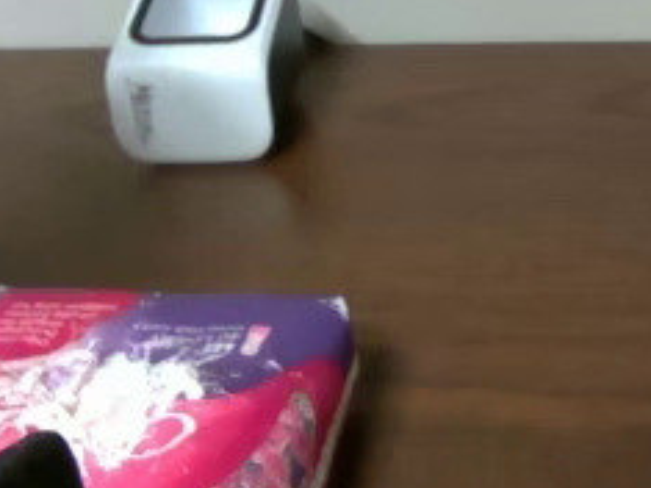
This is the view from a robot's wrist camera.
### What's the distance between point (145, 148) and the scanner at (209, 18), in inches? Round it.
3

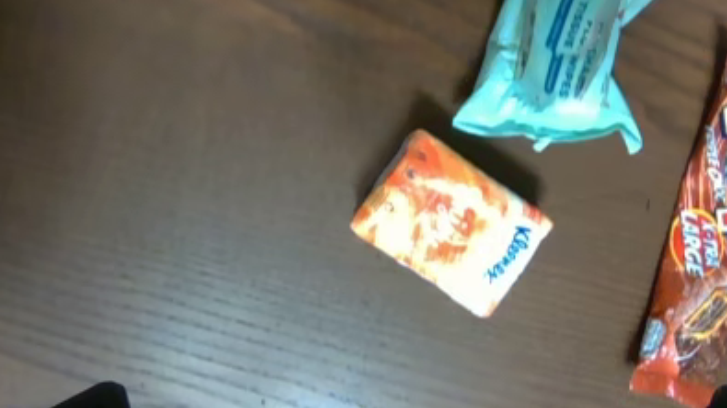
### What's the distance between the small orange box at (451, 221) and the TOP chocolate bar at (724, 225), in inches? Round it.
5

